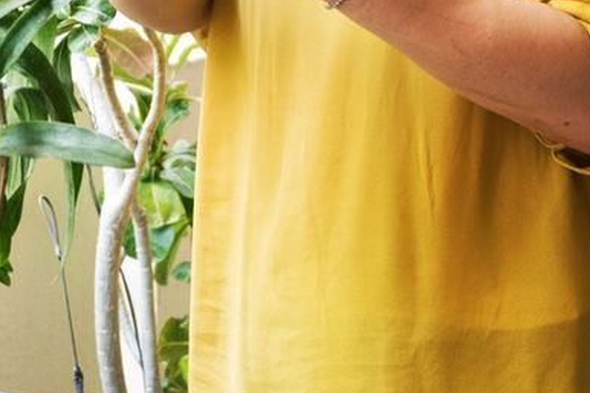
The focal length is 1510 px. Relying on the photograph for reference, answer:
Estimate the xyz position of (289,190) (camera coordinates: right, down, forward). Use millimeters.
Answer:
(-4, -4, 1099)

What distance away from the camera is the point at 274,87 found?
1.11 metres

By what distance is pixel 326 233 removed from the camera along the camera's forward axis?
3.53 ft

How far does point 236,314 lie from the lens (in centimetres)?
118

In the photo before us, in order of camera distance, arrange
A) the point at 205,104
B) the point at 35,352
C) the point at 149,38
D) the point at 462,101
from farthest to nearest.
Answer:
the point at 35,352
the point at 149,38
the point at 205,104
the point at 462,101

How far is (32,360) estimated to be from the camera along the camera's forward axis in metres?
2.01

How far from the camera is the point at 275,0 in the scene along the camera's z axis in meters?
1.11

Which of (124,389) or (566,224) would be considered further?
(124,389)

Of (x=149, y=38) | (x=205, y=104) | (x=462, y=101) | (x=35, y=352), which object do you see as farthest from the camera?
(x=35, y=352)

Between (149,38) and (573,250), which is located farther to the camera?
(149,38)

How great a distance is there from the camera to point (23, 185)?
120 cm

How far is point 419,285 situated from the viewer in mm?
1047

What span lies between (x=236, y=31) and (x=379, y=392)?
11.9 inches

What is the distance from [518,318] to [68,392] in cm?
116

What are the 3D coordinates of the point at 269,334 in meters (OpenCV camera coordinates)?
(-0.02, 0.10, 1.12)

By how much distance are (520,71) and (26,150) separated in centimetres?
35

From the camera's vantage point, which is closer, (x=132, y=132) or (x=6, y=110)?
(x=6, y=110)

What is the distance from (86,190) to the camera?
213cm

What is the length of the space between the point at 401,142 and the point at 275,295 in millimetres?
158

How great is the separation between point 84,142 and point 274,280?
0.58ft

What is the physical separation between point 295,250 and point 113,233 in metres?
0.57

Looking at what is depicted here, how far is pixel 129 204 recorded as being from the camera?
160cm

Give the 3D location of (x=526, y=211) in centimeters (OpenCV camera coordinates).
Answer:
(16, 1, 104)
